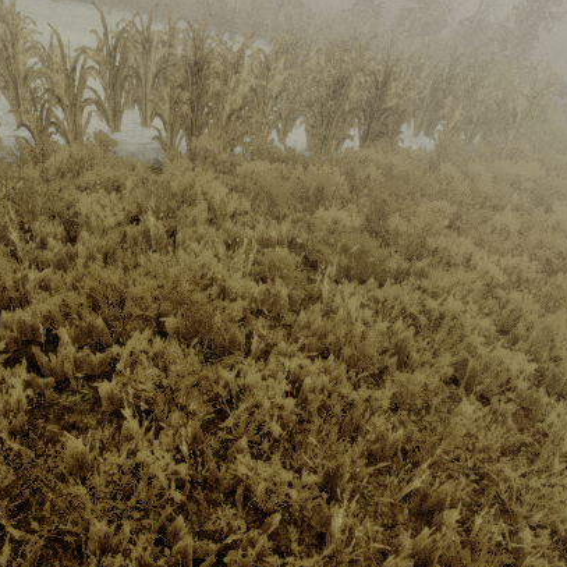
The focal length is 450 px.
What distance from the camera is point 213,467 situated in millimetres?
2892

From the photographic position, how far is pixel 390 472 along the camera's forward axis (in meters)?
3.42

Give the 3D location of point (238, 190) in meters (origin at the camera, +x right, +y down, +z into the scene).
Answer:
(-0.68, -1.38, 6.65)

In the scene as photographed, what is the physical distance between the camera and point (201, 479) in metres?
2.98

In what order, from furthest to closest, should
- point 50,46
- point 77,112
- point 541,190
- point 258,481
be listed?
point 541,190 > point 50,46 > point 77,112 > point 258,481

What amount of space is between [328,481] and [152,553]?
1.26 meters

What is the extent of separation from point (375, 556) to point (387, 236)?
4.29 metres

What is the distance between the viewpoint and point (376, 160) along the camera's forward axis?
8.38m

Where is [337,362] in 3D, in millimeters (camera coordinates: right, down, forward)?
(448, 672, 3749)

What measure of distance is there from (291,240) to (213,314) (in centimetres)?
217

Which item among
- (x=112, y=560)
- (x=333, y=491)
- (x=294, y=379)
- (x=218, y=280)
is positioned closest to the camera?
(x=112, y=560)

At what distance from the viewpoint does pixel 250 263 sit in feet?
16.0

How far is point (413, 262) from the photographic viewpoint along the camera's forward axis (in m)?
5.65

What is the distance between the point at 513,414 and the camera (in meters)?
4.24

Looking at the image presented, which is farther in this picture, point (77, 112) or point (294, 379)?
point (77, 112)

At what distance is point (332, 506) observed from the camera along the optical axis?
9.91ft

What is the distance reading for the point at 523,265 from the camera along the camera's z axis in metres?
6.00

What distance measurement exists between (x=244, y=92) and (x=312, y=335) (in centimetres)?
454

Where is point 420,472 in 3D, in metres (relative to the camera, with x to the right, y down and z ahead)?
(0.94, 1.32, 3.11)

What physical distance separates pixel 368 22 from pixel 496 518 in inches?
847

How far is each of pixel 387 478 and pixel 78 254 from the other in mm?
3443

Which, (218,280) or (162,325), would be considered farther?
(218,280)

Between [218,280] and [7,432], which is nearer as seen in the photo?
[7,432]
